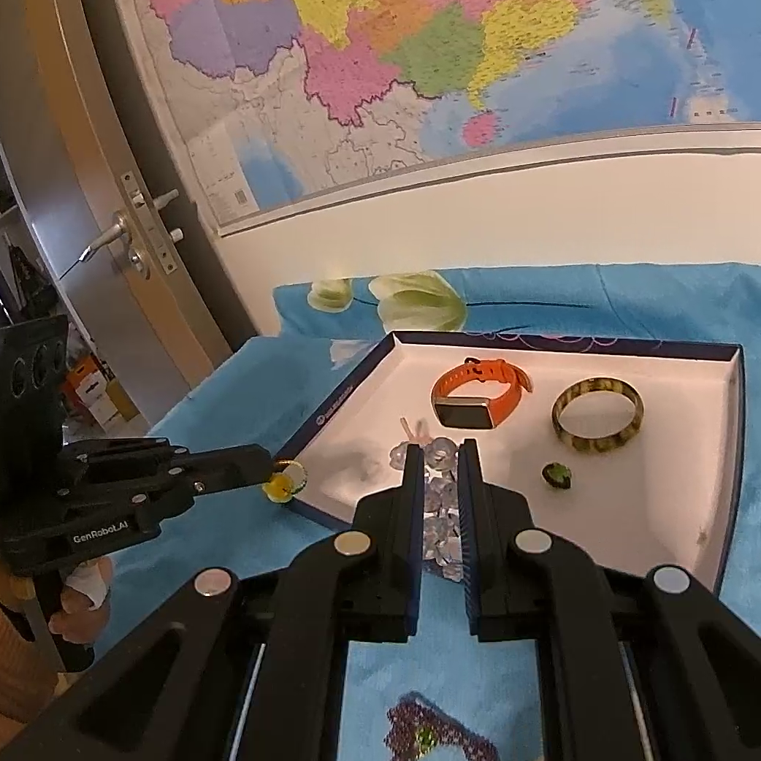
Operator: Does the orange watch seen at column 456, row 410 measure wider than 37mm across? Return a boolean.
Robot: true
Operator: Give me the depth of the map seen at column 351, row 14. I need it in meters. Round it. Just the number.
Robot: 0.32
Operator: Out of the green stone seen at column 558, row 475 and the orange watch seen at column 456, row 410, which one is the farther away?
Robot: orange watch
